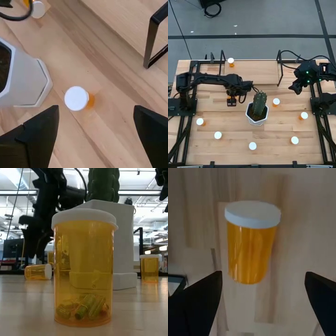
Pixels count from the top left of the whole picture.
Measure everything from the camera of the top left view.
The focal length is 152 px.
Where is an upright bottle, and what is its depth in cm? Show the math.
Pixel: (77, 99)
Edge pixels: (79, 86), (79, 110)
Apparent size = 110 - 86 = 24 px
Physical size ~ 4.3 cm
Distance from the camera = focal length * physical size / apparent size = 152 * 4.3 / 24 = 27.2 cm
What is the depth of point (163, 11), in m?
0.142
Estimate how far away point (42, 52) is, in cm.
40.2
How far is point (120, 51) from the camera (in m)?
0.333
